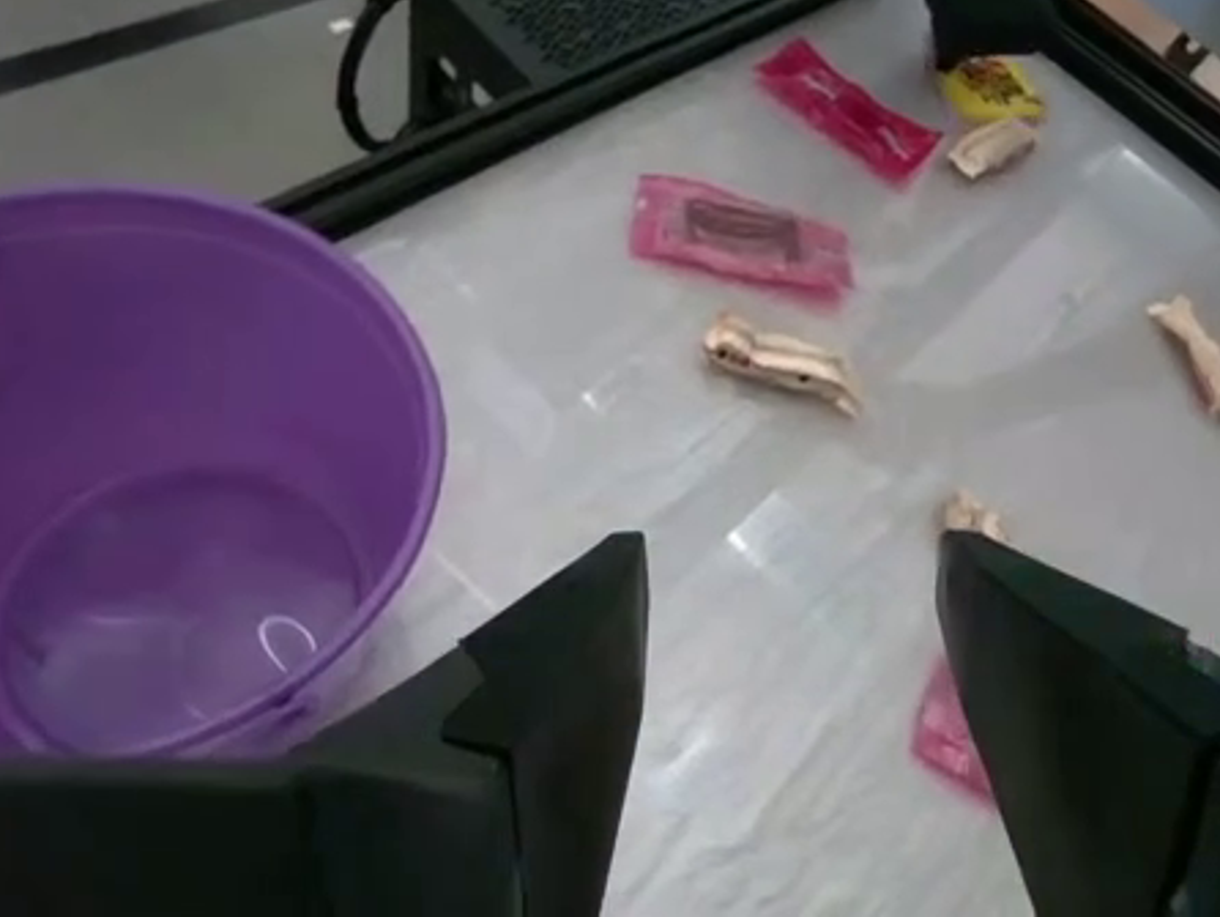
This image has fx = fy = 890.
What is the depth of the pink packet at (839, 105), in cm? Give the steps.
Actual size ~ 10.9 cm
Opposite edges: (771, 58), (922, 162)
Apparent size = sqrt((922 - 771)**2 + (162 - 58)**2) = 183 px
Distance = focal length * actual size / apparent size = 890 * 10.9 / 183 = 53.0 cm
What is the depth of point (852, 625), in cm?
35.1
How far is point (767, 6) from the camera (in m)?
0.541
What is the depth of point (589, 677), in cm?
7.8
